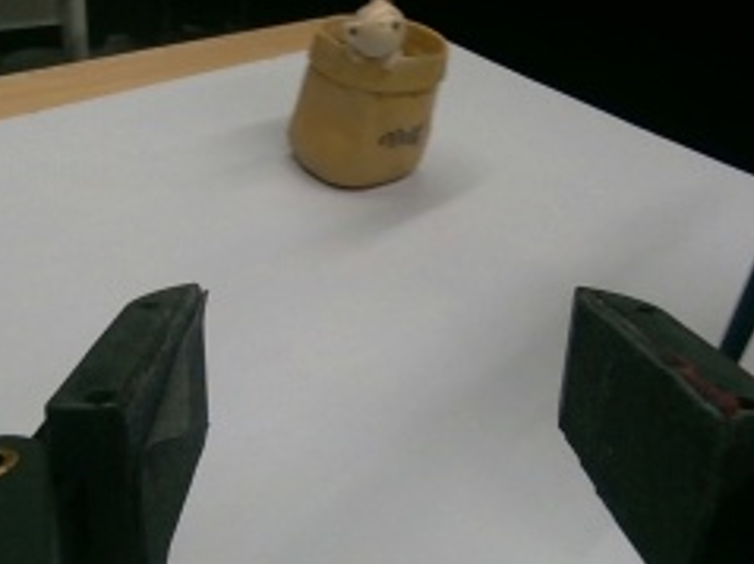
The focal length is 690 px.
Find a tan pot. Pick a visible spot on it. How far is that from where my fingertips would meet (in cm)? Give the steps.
Where the fingertips would meet: at (381, 345), depth ~ 11.2 cm
Tan pot: at (367, 102), depth ~ 36.4 cm
Forward = object depth - fingertip depth = 36.4 - 11.2 = 25.2 cm
Right of the fingertips ~ 1.7 cm
Down from the fingertips ~ -11.4 cm
Distance = sqrt(forward**2 + right**2 + down**2) = sqrt(25.2**2 + 1.7**2 + (-11.4)**2) = 27.7 cm
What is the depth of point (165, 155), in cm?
39.8
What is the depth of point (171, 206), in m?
0.359
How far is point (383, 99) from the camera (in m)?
0.363
